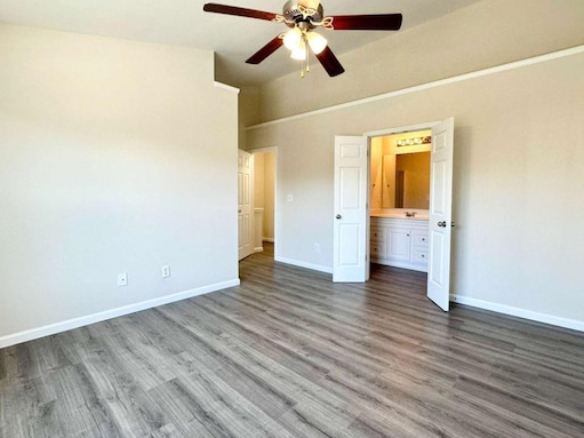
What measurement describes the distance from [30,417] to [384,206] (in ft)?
18.6

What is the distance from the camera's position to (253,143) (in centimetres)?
617

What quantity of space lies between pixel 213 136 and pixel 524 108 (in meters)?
3.61

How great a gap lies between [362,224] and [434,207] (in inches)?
43.4

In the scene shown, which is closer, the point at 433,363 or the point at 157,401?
the point at 157,401

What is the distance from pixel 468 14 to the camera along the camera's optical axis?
340 centimetres

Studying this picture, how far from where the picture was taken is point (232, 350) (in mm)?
2659

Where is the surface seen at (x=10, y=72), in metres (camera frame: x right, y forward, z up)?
(-2.53, 2.75, 1.33)

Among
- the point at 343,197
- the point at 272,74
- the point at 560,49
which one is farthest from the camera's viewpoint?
the point at 272,74

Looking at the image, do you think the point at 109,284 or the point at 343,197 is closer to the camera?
the point at 109,284

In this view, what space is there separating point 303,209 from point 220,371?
11.0 feet

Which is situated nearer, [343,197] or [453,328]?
[453,328]

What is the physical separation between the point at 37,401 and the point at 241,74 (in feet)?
16.3

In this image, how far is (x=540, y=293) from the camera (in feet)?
10.1

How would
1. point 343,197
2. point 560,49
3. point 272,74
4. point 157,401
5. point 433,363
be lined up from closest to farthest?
point 157,401 → point 433,363 → point 560,49 → point 343,197 → point 272,74

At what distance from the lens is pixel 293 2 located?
6.76 feet

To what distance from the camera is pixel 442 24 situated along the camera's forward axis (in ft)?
11.9

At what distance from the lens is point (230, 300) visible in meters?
3.85

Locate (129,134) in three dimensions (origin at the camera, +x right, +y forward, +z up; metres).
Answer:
(-1.79, 3.37, 0.95)

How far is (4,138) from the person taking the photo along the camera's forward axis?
9.02 ft

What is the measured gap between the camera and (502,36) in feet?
10.5

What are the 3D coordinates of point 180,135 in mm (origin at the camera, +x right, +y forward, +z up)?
(-1376, 3733, 1038)

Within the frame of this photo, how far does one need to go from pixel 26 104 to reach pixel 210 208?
81.7 inches
